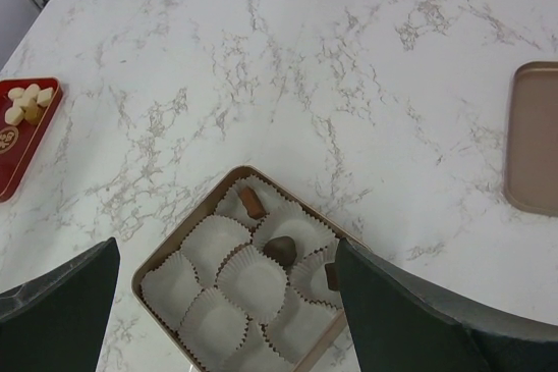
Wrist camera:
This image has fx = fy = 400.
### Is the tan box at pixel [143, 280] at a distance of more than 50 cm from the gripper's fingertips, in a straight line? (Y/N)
N

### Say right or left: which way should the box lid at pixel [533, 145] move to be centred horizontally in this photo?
left

